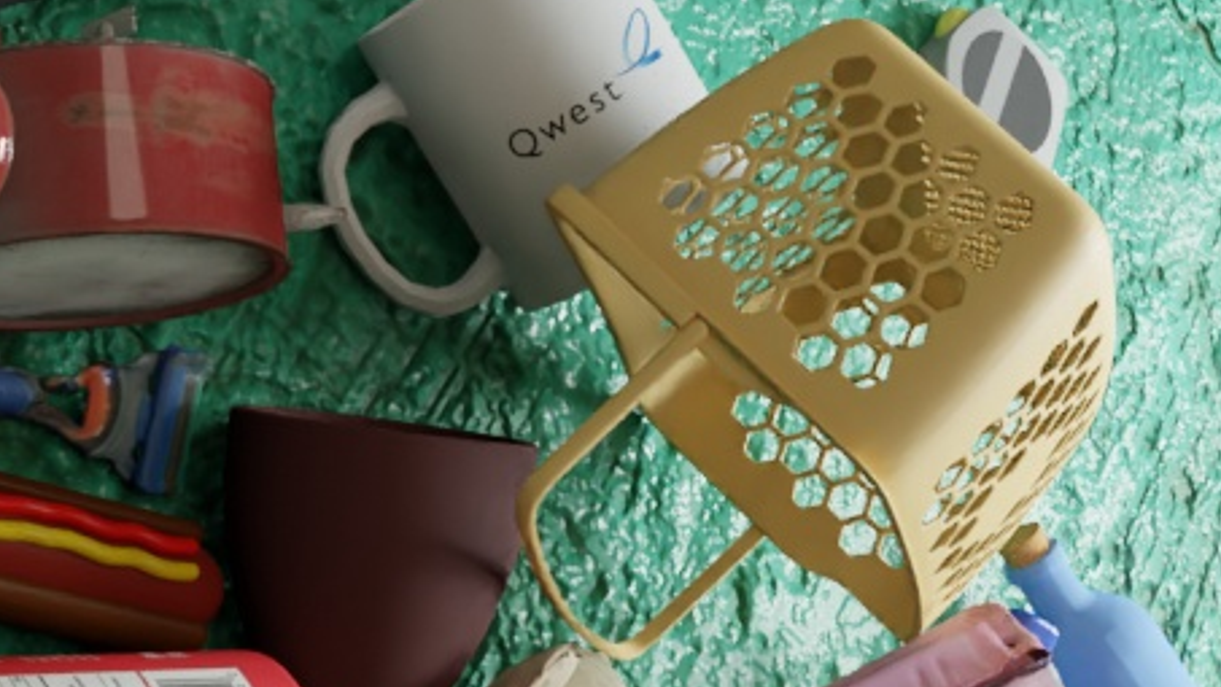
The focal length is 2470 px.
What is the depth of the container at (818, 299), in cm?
70.6
